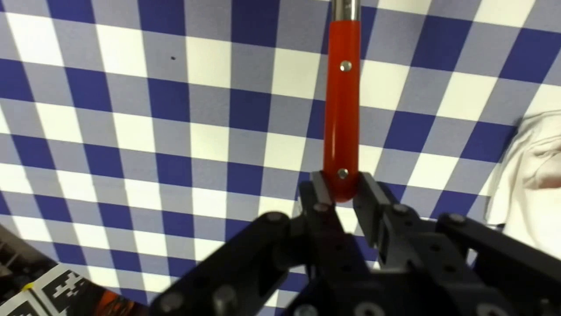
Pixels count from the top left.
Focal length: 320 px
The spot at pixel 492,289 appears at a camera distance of 8.1 centimetres.
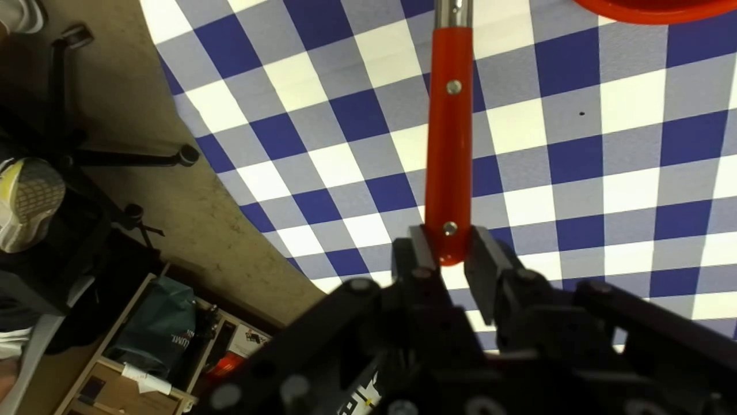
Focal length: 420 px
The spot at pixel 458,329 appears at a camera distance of 9.7 centimetres.
